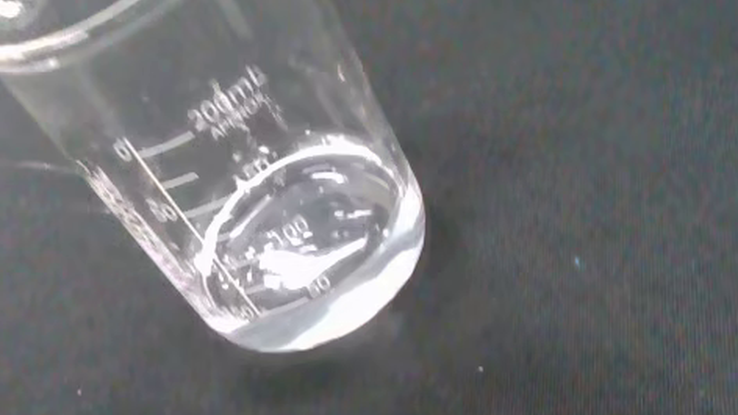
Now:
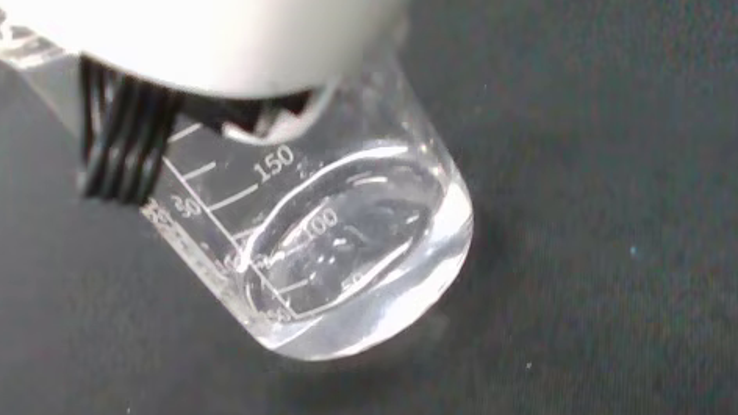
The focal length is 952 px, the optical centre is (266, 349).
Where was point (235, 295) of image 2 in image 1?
[194, 285]
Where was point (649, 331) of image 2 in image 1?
[593, 342]
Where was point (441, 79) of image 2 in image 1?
[387, 66]
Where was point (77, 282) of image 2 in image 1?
[13, 252]
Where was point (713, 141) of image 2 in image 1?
[652, 157]
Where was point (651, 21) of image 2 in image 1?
[592, 26]
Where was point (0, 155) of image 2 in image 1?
out of view
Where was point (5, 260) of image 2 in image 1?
out of view
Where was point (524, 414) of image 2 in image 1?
out of view
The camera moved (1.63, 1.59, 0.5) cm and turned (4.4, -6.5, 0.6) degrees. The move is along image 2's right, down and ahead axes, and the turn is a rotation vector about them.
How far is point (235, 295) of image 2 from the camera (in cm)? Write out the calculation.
Match in image 1: (194, 285)
Lens distortion: small
Without the rotation = (194, 285) rotated by (-4.4, 6.5, -0.6) degrees = (302, 359)
Disparity in x = 302 − 235 = 67 px
Pixels from centre = 302 − 266 = 36 px
Depth = (focal length × move right − pixels from centre × move ahead) ÷ disparity = (952 × 1.63 − 36 × 0.5) ÷ 67 = (1551.76 − 18) ÷ 67 = 1533.76 ÷ 67 = 22.9 cm
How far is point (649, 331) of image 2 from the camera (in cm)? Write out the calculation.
Match in image 1: (593, 342)
Lens distortion: small
Without the rotation = (593, 342) rotated by (-4.4, 6.5, -0.6) degrees = (720, 413)
Disparity in y = 413 − 331 = 82 px
Pixels from centre = 413 − 349 = 64 px
Depth = (focal length × move down − pixels from centre × move ahead) ÷ disparity = (952 × 1.59 − 64 × 0.5) ÷ 82 = (1513.68 − 32) ÷ 82 = 1481.68 ÷ 82 = 18.1 cm
